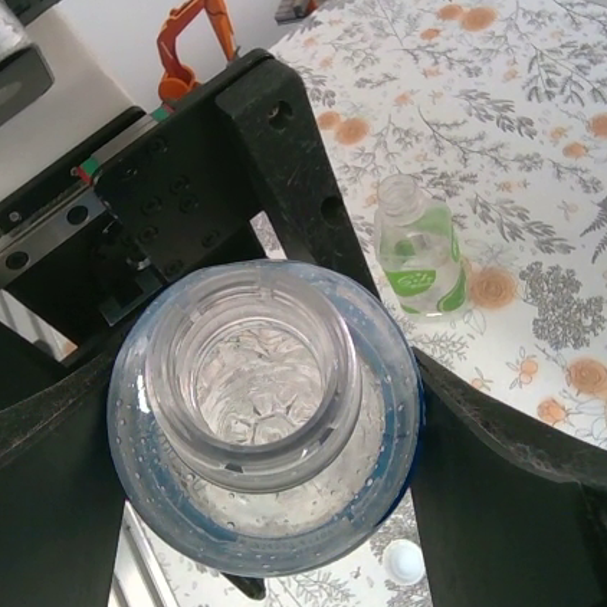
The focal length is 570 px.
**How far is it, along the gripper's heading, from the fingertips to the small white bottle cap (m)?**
0.032 m

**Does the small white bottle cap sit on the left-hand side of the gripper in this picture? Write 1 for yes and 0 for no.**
0

